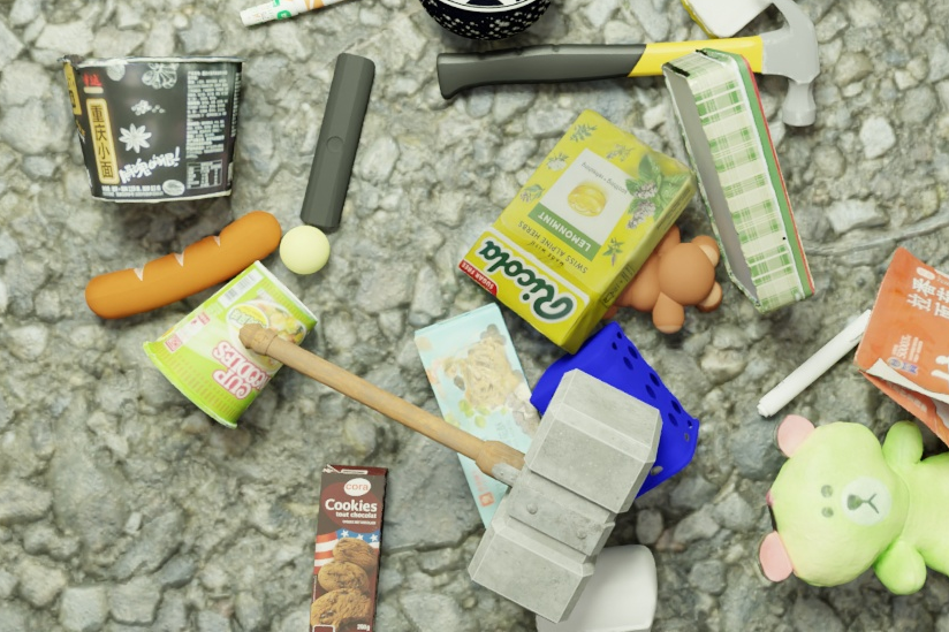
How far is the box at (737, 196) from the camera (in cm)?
84.9
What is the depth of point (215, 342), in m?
0.797
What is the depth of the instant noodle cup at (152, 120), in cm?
82.7
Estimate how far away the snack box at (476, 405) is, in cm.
88.0
